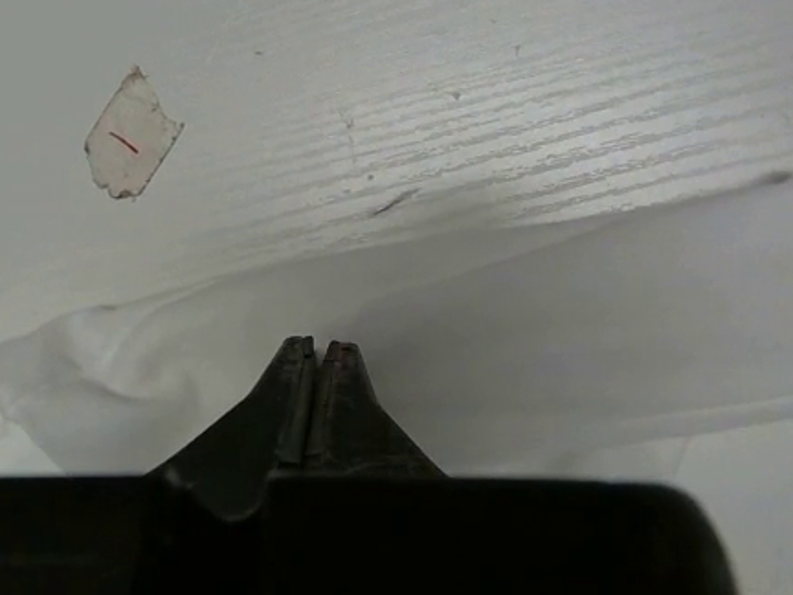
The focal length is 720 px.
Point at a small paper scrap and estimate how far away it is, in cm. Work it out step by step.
Pixel: (133, 134)
Edge pixels: (99, 186), (157, 99)
Apparent span = sqrt((157 - 99)^2 + (186 - 99)^2) = 105 px
Actual span ≈ 2.7 cm
Depth = focal length * actual span / apparent span = 720 * 2.7 / 105 = 18.5 cm
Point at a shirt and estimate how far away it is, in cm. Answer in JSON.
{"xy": [603, 327], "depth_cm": 16.9}
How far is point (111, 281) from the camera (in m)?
0.188
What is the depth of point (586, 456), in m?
0.171
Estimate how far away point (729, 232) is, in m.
0.164
